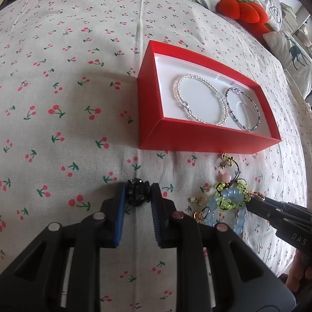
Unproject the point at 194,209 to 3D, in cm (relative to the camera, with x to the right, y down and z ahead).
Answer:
(4.0, 5.5, 14.2)

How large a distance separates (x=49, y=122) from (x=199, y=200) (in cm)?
16.6

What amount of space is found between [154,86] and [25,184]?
0.440 feet

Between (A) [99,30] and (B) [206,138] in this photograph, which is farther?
(A) [99,30]

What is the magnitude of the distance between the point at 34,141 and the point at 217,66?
0.690 feet

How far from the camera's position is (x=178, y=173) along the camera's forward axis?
0.14 metres

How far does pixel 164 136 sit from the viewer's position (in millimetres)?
110

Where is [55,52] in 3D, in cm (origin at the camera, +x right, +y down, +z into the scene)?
(-12.6, -13.6, 12.2)

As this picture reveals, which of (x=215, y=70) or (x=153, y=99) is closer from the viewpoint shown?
(x=153, y=99)

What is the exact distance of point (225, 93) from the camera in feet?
0.50

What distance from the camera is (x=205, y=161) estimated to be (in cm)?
15.7

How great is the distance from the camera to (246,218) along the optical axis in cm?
16.1

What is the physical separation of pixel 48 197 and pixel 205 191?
0.15m

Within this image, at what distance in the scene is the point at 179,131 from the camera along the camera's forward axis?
0.10 m

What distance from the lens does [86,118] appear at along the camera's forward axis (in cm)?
11.9

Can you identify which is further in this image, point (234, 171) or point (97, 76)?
point (234, 171)

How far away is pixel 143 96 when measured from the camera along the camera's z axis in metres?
0.13
